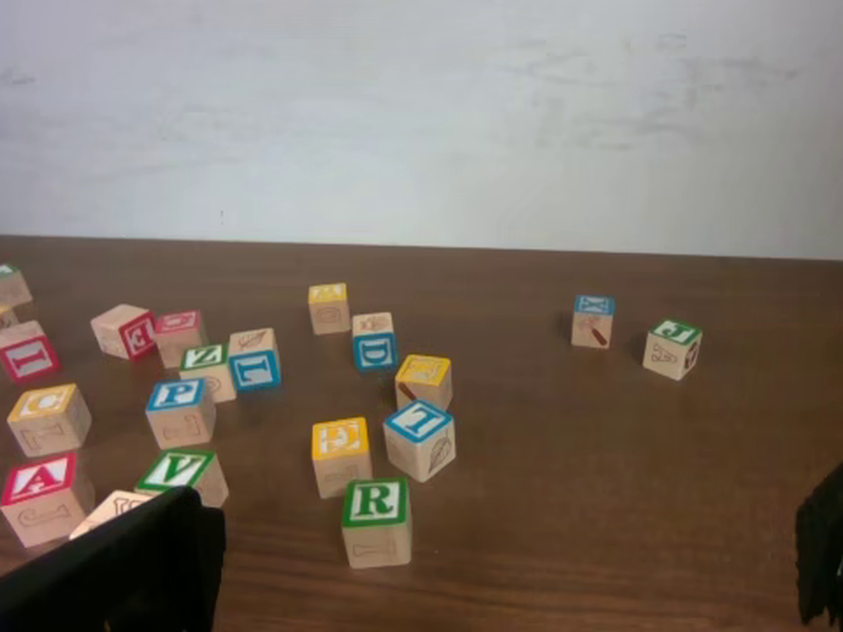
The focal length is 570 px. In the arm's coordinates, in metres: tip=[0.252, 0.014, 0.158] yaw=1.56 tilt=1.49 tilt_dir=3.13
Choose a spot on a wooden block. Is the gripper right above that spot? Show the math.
Wooden block: pixel (46, 502)
Where the gripper would land: below the picture
Error right in the picture: about -0.225 m
Error up in the picture: about 0.136 m
Picture right, in the arm's axes = (cos(yaw), sin(yaw)) = (cos(1.56), sin(1.56)) = (0.011, 1.000)
Picture up, in the arm's axes = (-sin(yaw), cos(yaw)) = (-1.000, 0.011)
Move = error right * picture right + error up * picture up = -0.225 * (0.011, 1.000) + 0.136 * (-1.000, 0.011) = (-0.138, -0.224) m
New position = tip + move = (0.252, 0.014) + (-0.138, -0.224) = (0.114, -0.210) m
Distance to move = sqrt((-0.138)^2 + (-0.224)^2) = 0.263 m
Lined up (within 0.02 m)? 0.263 >= 0.02, so no
